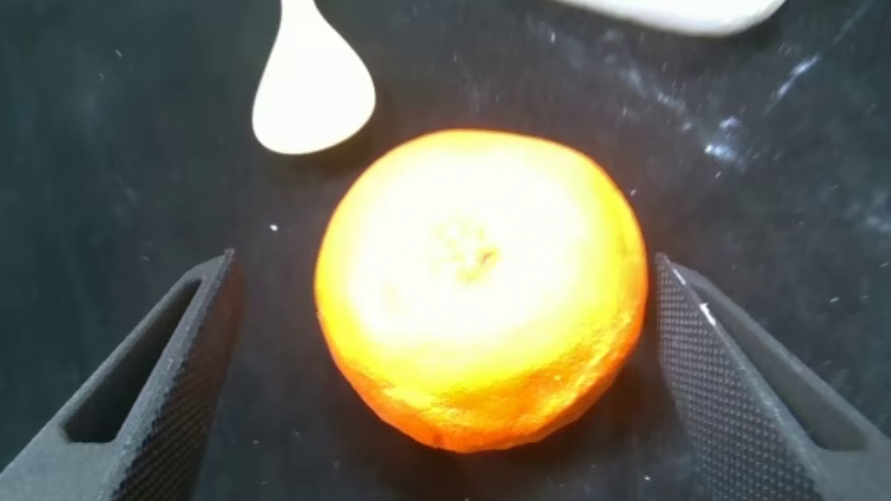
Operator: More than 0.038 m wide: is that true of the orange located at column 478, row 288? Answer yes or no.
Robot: Yes.
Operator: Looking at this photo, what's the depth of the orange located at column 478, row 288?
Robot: Roughly 10.4 cm.
